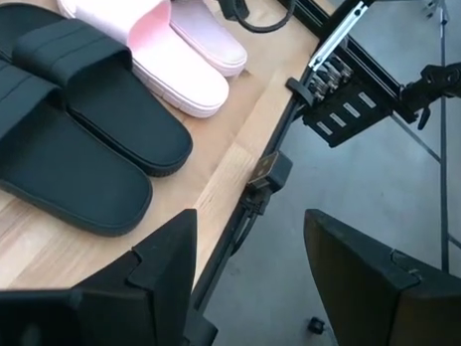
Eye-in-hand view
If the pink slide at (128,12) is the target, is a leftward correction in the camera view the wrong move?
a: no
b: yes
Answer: a
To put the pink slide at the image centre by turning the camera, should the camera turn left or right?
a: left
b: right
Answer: a
